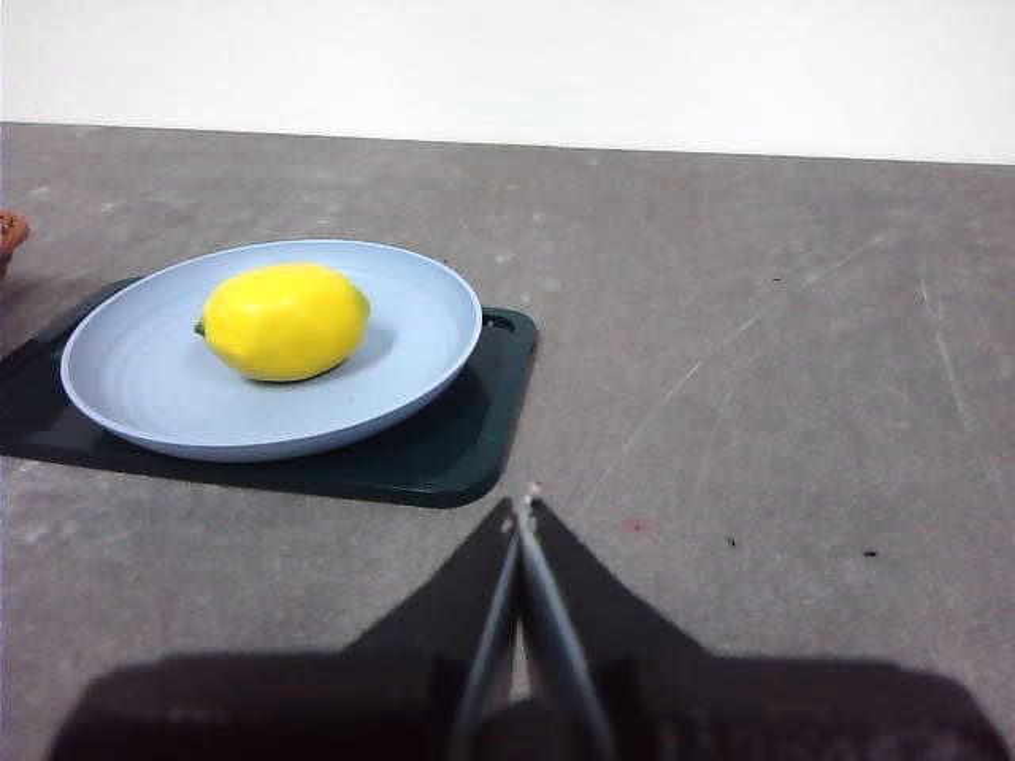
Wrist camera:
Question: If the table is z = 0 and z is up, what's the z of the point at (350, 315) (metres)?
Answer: 0.041 meters.

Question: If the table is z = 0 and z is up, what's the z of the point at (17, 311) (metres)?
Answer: 0.000 meters.

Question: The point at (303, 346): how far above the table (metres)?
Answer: 0.037 meters.

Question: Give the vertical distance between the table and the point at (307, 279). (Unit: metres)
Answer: 0.059 meters.

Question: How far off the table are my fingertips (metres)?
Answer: 0.118 meters.

